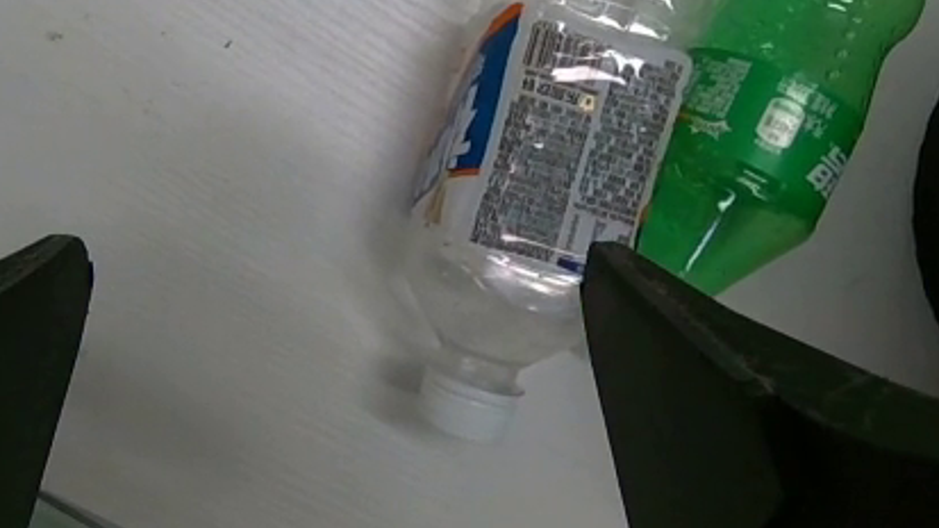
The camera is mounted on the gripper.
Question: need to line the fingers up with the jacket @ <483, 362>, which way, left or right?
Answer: No jacket visible

